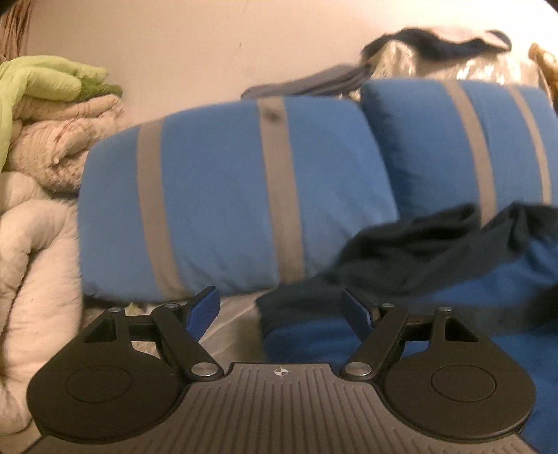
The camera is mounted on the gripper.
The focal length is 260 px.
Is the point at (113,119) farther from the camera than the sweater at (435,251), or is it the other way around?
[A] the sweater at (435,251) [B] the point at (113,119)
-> [B] the point at (113,119)
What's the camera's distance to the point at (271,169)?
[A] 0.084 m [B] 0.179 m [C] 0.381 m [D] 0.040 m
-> [C] 0.381 m
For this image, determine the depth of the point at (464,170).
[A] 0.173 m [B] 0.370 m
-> [B] 0.370 m
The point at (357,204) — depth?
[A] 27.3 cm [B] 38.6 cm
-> [B] 38.6 cm
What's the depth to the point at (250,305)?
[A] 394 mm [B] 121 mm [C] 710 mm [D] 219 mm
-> [A] 394 mm
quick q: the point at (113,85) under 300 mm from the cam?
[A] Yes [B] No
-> [B] No
